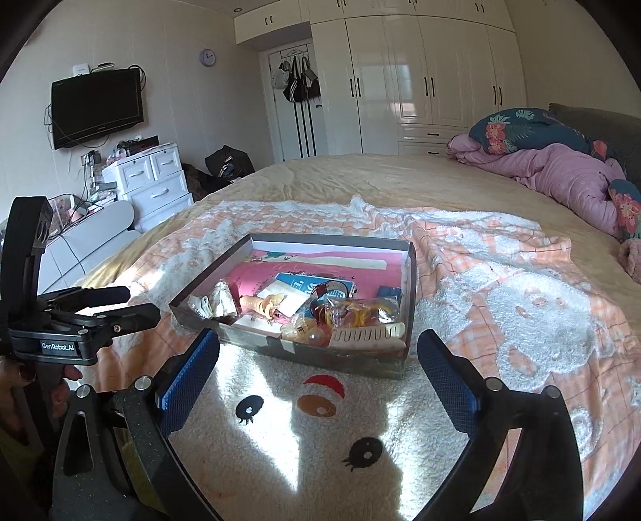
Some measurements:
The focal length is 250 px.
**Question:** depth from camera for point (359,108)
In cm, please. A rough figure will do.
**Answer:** 227

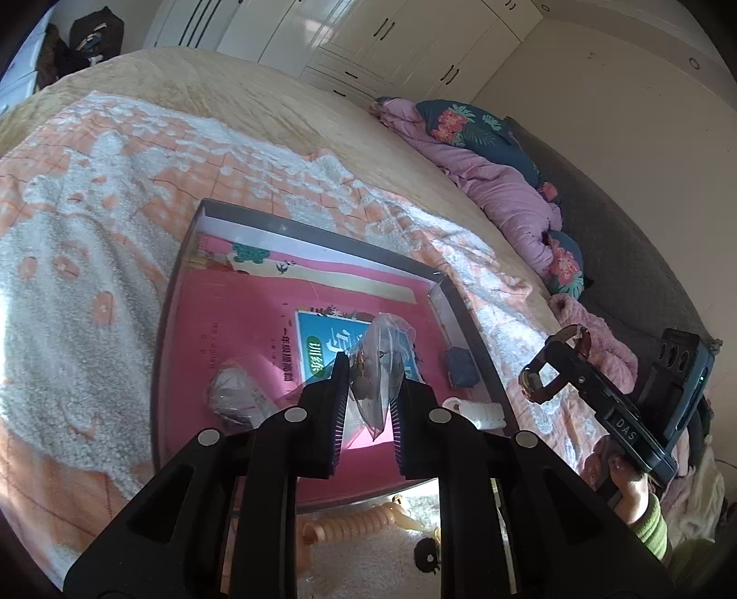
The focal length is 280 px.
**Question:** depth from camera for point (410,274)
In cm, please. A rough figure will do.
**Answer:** 35

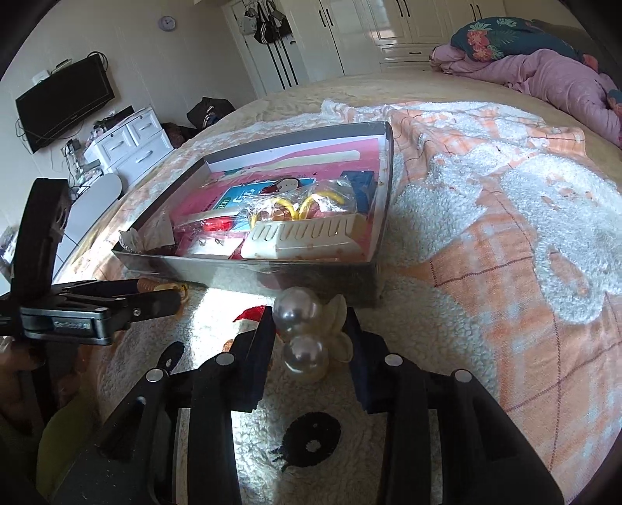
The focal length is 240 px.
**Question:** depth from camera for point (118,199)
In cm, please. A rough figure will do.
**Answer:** 109

